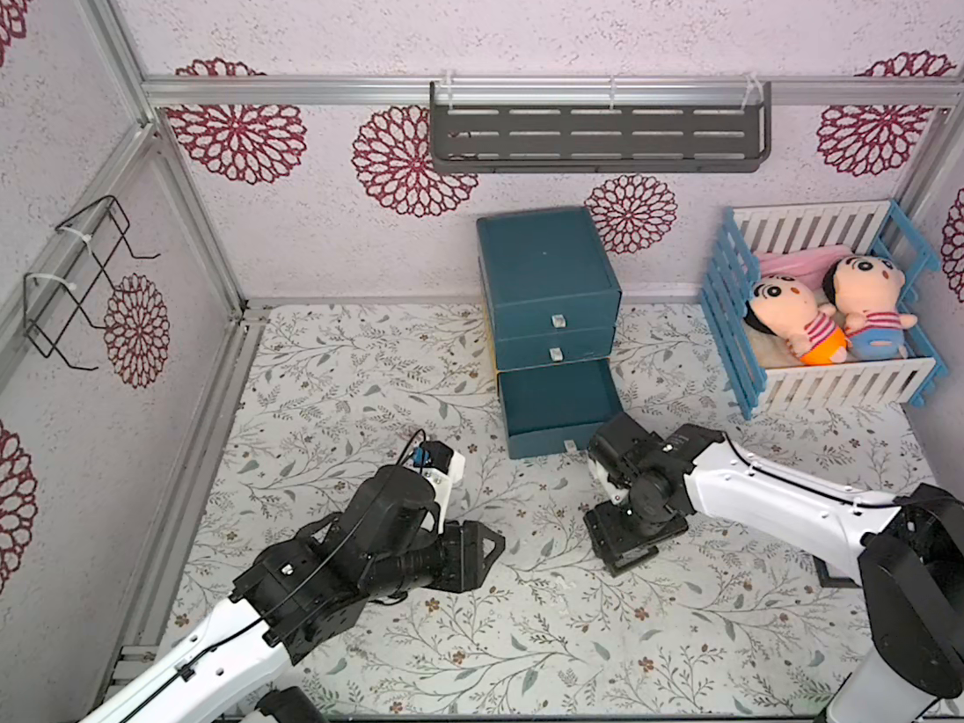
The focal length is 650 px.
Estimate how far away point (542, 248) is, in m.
1.01
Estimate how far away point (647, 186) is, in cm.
111.0
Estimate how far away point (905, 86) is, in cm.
96.4
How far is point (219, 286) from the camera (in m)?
1.24
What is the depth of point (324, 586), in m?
0.52
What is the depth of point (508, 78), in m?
0.95
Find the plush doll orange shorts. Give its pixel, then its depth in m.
(814, 331), 1.043 m
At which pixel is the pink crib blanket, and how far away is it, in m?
(812, 264), 1.148 m
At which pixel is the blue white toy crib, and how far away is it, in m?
(808, 305), 1.045 m
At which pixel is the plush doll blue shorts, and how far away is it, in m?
(864, 289), 1.042 m
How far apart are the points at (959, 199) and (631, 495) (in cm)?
72.8
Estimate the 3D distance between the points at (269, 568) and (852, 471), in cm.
86.9
